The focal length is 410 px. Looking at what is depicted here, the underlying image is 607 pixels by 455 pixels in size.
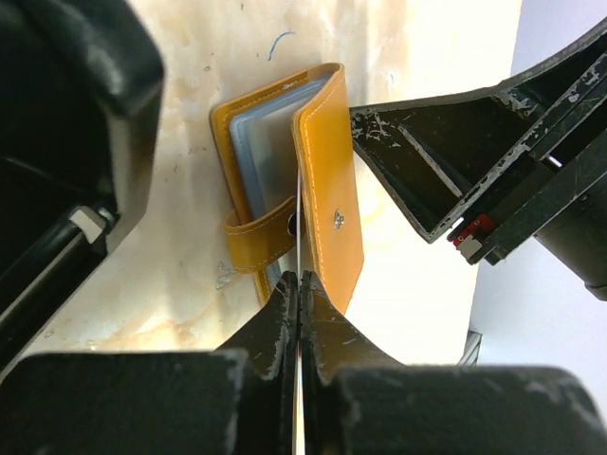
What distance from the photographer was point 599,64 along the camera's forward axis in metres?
0.129

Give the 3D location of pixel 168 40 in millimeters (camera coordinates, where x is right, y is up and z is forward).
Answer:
(-44, 60, 131)

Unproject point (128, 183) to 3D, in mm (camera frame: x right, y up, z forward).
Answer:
(-29, 7, 67)

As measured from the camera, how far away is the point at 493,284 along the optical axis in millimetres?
624

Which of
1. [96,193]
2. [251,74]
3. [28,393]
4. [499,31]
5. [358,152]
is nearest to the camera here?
[28,393]

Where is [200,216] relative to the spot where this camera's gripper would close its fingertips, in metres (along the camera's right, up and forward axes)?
(-0.038, 0.023, 0.007)

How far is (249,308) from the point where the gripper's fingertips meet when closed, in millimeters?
51

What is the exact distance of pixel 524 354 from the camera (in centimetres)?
62.2

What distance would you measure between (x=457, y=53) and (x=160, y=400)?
0.369m

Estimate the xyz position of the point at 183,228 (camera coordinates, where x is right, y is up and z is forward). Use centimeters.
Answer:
(-4.4, -0.1, 15.1)

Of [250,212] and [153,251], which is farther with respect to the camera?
[250,212]

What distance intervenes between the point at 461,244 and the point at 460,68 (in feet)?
0.787

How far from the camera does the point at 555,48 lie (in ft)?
1.656

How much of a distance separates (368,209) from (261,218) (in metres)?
0.124

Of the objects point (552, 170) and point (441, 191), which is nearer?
point (552, 170)

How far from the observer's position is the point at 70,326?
0.124 metres

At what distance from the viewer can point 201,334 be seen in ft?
0.554

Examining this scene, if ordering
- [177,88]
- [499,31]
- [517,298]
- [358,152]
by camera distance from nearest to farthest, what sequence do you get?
[177,88]
[358,152]
[499,31]
[517,298]

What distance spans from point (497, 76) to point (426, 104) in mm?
331

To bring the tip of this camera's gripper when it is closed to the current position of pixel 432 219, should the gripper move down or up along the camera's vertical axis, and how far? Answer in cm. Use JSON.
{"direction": "up", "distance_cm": 2.3}

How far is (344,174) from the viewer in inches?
7.14

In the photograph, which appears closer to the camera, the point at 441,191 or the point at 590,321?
the point at 441,191

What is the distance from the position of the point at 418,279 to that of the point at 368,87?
197mm

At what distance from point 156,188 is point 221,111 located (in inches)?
1.47

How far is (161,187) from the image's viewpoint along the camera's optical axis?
140 mm

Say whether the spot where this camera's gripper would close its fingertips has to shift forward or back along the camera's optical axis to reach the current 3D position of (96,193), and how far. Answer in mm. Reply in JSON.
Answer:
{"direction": "back", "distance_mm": 77}

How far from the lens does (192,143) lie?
0.479 feet
